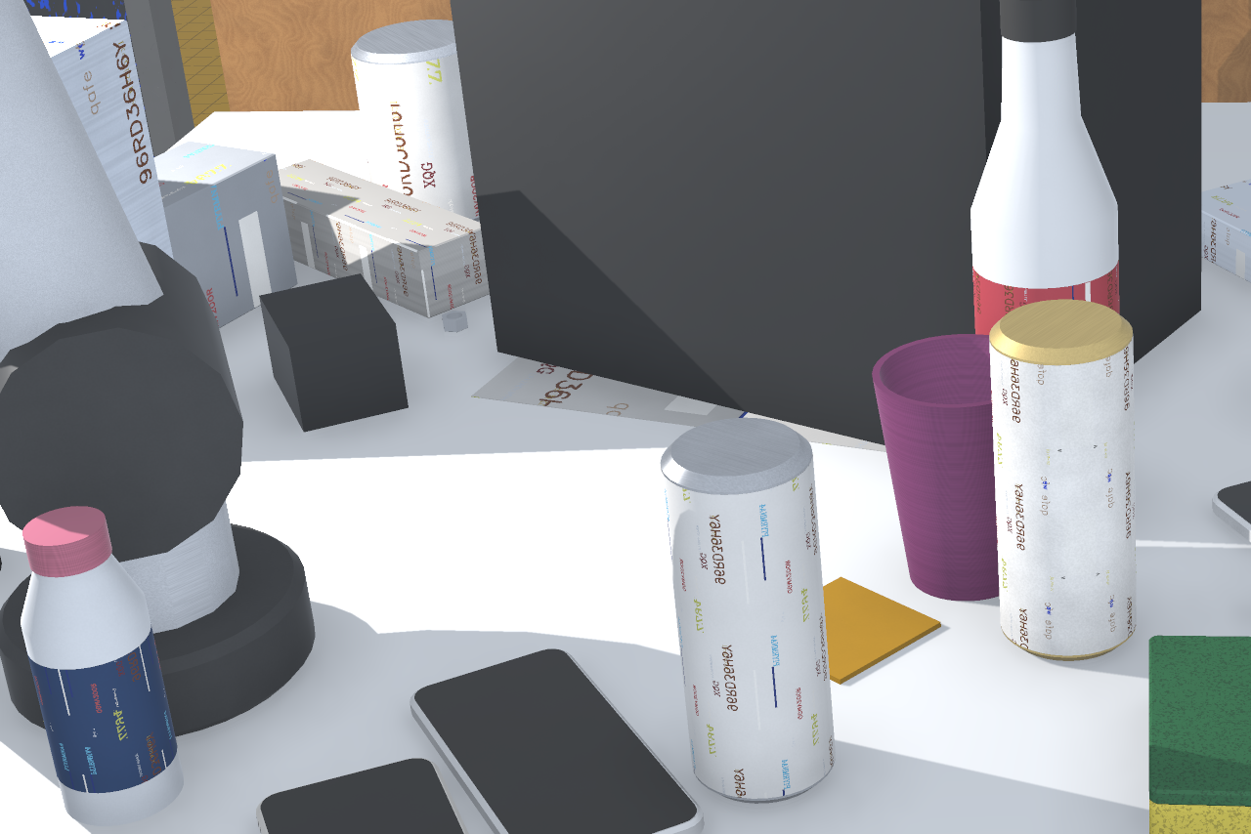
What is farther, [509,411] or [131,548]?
[509,411]

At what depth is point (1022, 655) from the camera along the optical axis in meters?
0.96

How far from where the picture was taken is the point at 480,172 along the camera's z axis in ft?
4.02

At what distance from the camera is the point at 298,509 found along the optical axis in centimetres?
113.3

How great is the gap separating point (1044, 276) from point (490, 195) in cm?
34.4

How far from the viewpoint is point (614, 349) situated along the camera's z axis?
1.22m

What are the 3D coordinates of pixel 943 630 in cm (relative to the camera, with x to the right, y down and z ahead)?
(12.8, 8.6, 97.9)

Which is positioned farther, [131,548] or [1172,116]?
[1172,116]

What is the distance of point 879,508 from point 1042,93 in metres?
0.21

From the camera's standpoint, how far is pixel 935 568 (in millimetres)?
994

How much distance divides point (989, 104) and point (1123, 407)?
0.578 ft

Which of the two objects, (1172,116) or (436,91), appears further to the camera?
(436,91)

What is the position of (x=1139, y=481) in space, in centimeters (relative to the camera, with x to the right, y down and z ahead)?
(22.6, 2.9, 107.5)

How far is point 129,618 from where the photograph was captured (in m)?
0.89

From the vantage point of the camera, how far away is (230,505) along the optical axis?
3.754 feet

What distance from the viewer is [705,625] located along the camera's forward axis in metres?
0.85

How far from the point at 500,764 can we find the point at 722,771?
0.09m
